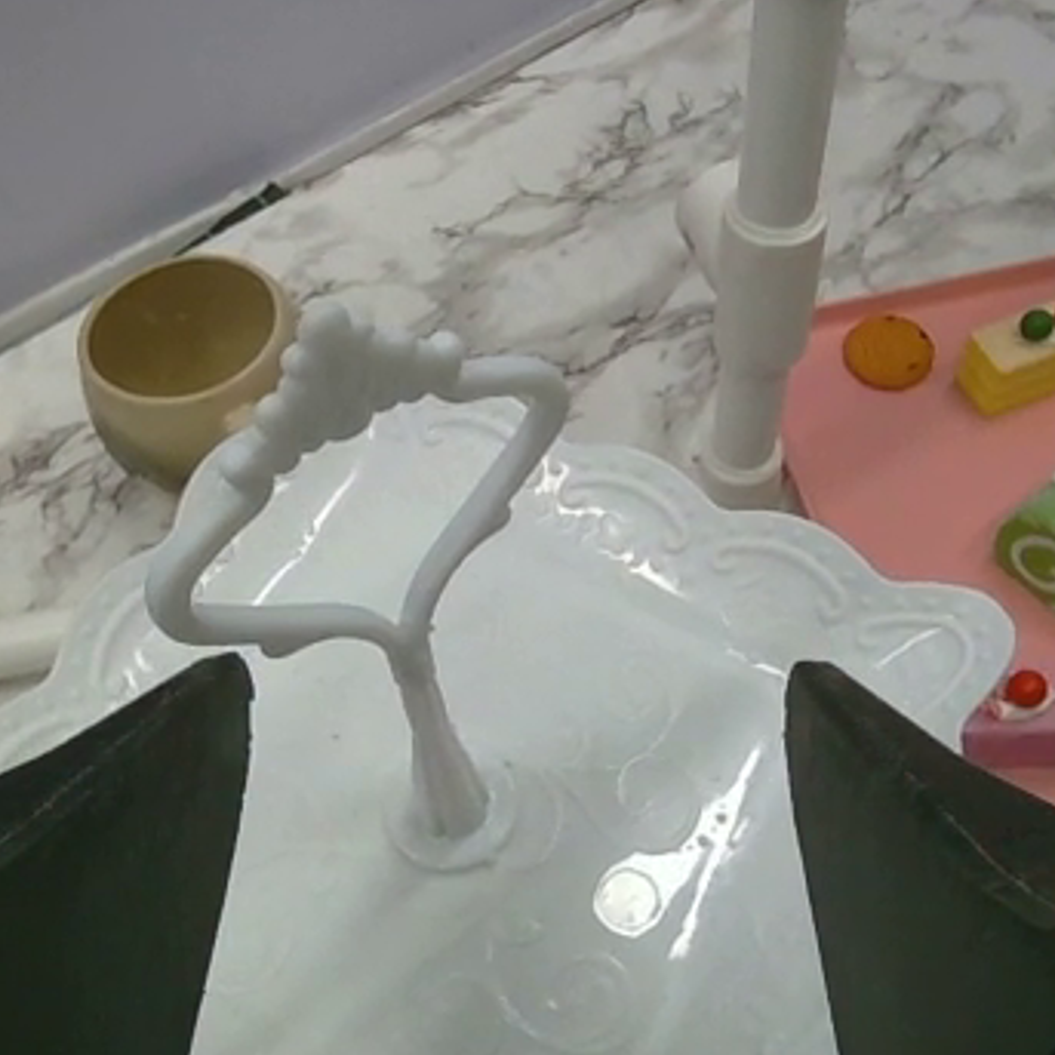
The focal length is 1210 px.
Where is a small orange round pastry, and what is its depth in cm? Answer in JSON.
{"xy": [890, 352], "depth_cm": 56.7}
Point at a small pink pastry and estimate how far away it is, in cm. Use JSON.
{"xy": [1041, 721], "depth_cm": 43.2}
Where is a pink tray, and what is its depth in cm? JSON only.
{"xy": [899, 472], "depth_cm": 53.6}
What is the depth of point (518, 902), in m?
0.190
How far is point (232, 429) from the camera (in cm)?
48.4
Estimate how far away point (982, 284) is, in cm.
58.8
